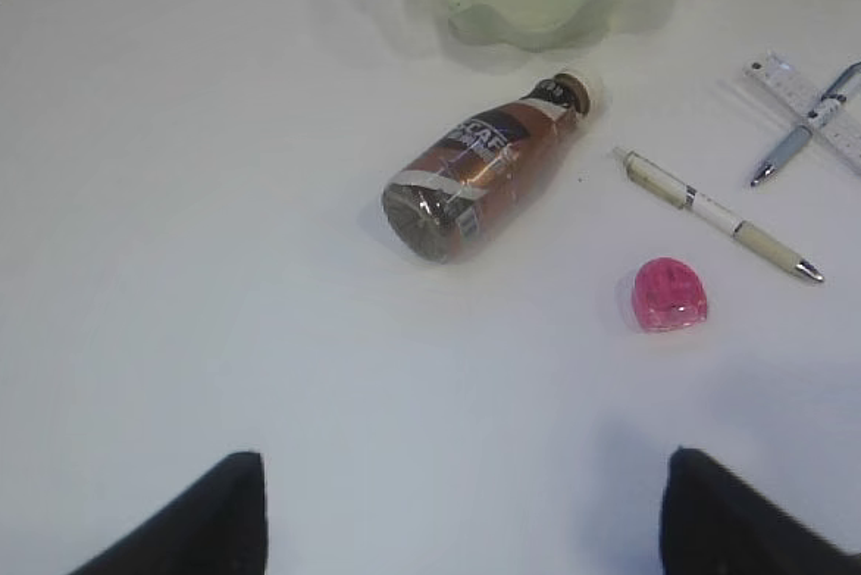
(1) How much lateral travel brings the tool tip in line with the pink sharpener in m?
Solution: Maybe 0.12 meters to the right.
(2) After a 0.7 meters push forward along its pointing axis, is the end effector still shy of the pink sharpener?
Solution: no
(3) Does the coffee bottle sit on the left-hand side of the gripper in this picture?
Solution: no
